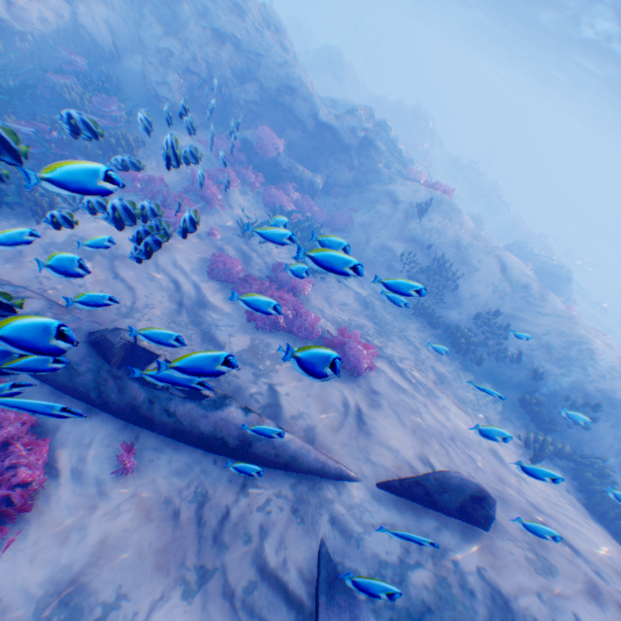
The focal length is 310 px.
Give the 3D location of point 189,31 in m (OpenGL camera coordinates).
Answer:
(-5.07, 11.70, -13.02)

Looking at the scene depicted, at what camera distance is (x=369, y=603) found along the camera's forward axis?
4.11m

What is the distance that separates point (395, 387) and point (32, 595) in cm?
699

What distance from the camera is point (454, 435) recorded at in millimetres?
7230

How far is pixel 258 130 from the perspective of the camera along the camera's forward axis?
44.6ft

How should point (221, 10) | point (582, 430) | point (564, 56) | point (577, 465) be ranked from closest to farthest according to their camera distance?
1. point (577, 465)
2. point (582, 430)
3. point (221, 10)
4. point (564, 56)

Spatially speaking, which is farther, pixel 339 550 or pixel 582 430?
pixel 582 430

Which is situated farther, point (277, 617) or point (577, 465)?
point (577, 465)

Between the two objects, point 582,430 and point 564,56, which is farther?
point 564,56

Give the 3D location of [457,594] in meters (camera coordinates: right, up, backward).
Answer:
(2.04, -3.93, -4.30)

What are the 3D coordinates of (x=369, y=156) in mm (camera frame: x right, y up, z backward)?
(2925, 7662, -15469)

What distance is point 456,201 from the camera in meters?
29.7

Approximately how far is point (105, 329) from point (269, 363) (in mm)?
3383

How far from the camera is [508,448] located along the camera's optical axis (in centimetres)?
800

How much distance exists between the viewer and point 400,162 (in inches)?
687

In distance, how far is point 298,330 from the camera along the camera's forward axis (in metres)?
8.38

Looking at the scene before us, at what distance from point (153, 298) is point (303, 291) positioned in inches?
174

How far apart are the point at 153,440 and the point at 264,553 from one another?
2.59 meters

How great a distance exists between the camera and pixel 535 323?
38.1 ft

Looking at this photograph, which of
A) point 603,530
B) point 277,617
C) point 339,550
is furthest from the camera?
point 603,530

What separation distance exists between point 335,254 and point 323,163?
44.8 ft

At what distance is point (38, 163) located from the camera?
898 centimetres

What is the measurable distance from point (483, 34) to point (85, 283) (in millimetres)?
48897
